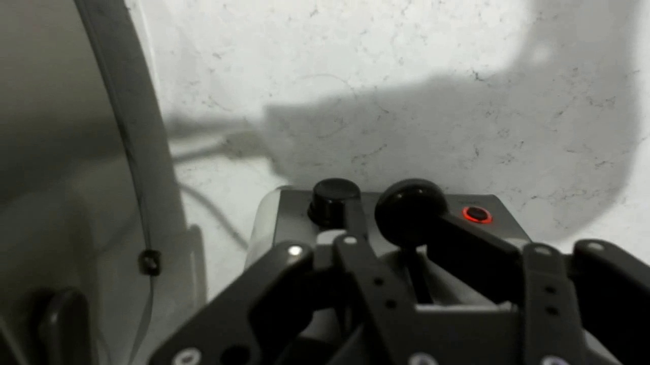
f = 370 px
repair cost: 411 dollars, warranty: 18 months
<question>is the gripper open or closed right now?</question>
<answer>the gripper looks open, with a gap between its two black fingers.</answer>
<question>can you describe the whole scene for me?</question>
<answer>a black gripper is in the foreground, over a silver appliance with a black knob, a black round-ended lever and a button with a glowing red ring. the appliance sits on a white speckled surface with shadows falling across it. on the left there's a curved, greyish object with a shiny edge.</answer>
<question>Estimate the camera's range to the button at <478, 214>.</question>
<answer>20 cm</answer>
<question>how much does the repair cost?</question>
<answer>411 dollars</answer>
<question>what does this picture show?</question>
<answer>a black robot gripper reaching over a silver appliance with a black knob, a lever and a red-lit button, on a white speckled counter.</answer>
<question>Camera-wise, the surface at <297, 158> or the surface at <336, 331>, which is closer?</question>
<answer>the surface at <336, 331></answer>
